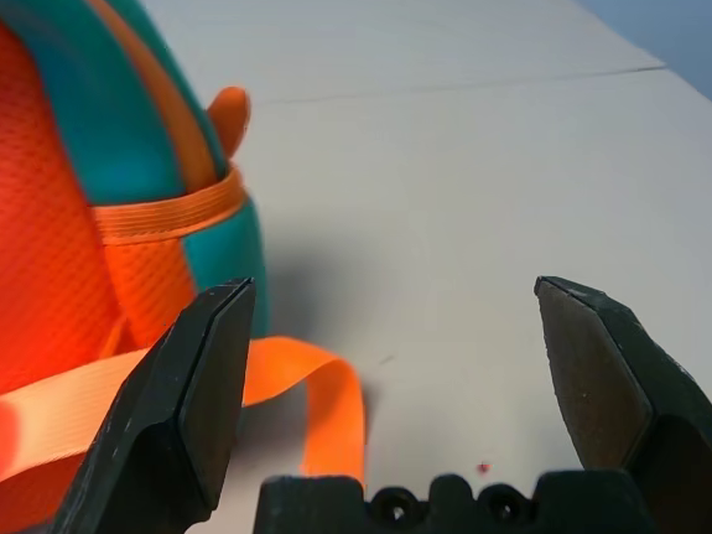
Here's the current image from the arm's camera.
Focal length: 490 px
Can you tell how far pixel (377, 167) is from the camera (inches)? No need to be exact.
~15 in
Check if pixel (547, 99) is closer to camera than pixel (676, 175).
Nope
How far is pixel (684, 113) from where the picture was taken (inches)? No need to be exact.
~16 in
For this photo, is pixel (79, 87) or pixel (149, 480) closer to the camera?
Pixel (149, 480)
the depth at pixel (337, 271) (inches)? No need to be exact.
~12 in
